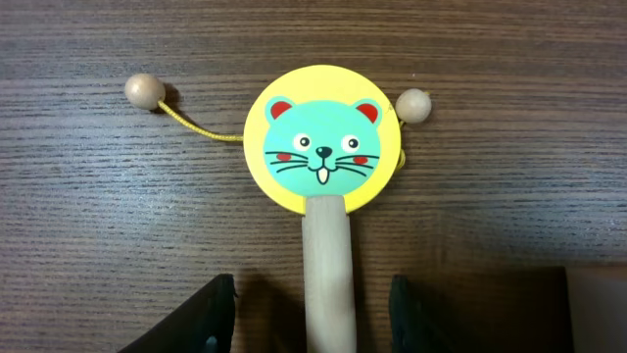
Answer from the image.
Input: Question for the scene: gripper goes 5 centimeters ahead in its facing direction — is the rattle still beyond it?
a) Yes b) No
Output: b
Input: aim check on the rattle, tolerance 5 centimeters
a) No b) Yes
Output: b
